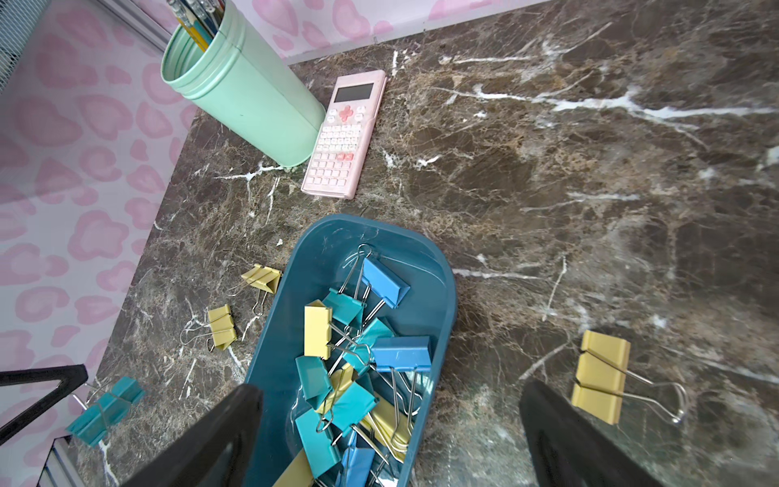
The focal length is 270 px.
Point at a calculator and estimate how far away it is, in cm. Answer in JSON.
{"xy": [336, 161], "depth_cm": 34.4}
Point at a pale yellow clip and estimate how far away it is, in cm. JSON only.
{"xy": [220, 320], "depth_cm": 36.9}
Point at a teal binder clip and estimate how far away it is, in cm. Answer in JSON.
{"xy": [315, 381], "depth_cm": 26.4}
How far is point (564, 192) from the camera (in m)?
0.235
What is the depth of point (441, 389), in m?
0.241
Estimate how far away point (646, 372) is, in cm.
18.6
